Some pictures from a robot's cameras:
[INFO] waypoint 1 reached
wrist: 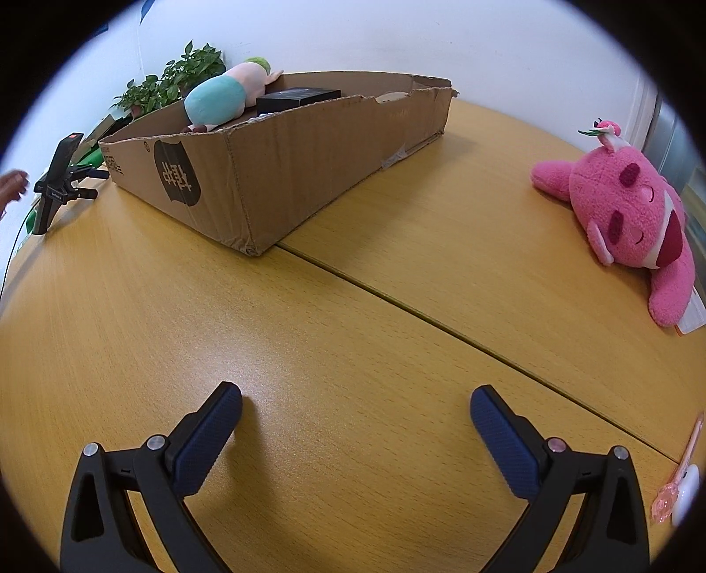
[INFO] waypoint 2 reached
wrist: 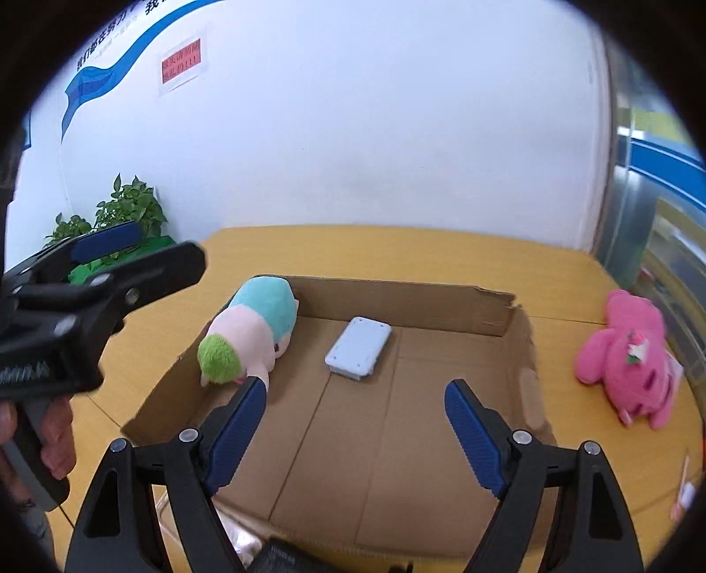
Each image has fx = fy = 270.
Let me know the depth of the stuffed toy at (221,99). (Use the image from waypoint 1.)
about 30.8 cm
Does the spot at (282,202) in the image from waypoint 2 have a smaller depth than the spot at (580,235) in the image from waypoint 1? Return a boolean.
false
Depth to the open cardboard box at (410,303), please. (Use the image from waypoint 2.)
about 41.2 cm
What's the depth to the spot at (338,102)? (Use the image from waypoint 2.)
about 61.4 cm
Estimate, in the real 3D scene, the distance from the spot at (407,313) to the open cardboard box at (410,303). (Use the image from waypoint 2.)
about 1.7 cm
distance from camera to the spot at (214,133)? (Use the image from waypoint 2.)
about 71.8 cm
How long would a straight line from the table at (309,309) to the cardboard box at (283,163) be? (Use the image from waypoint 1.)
about 8.6 cm
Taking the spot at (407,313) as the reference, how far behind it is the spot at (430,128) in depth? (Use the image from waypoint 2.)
about 19.0 cm
